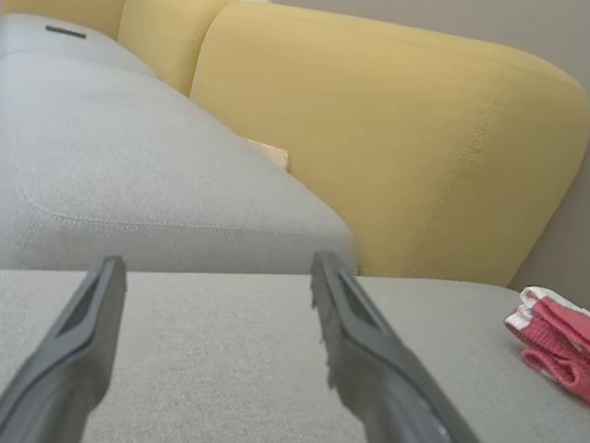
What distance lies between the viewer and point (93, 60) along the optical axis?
141.2cm

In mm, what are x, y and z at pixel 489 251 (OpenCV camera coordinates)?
(330, 52, 875)

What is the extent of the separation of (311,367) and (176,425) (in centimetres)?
12.1

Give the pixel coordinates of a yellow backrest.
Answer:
[388, 129]

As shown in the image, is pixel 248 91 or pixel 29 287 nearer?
pixel 29 287

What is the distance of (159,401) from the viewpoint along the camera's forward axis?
0.860 feet

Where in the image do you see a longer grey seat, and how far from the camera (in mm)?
(120,158), 670 mm

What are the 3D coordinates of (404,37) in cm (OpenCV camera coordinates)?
(20.0, -34.4, 92.5)

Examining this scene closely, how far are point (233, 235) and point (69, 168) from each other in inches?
9.59

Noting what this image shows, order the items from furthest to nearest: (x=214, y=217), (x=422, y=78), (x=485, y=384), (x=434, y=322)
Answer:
(x=422, y=78) > (x=214, y=217) > (x=434, y=322) > (x=485, y=384)

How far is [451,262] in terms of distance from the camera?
2.762 feet

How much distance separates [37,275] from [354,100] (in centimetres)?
72.2

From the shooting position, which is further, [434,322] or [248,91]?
[248,91]

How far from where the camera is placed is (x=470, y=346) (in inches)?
18.45

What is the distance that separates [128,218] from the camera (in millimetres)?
574

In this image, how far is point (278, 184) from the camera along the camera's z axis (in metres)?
0.835

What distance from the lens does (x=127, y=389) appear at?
0.261 metres

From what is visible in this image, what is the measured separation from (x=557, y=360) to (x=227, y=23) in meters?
1.330

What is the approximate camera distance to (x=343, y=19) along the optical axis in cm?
110.1
